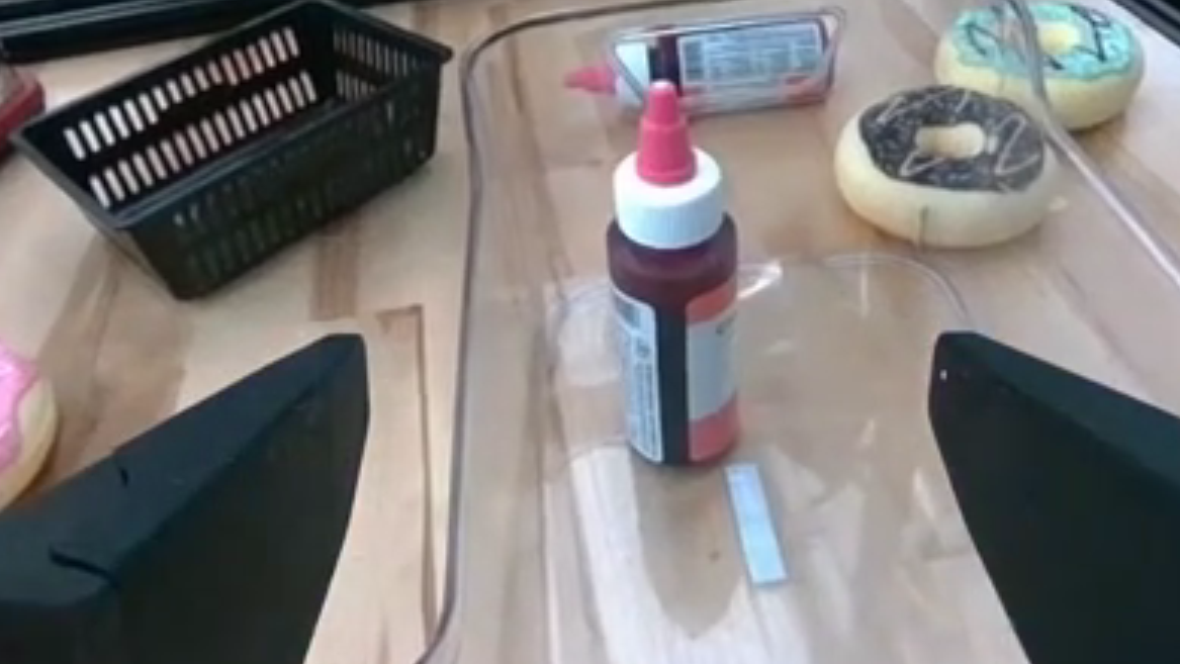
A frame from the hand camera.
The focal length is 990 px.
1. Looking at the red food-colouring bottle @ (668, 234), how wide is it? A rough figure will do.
3 cm
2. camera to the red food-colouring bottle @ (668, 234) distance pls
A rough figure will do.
24 cm
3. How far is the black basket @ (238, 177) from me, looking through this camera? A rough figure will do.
37 cm
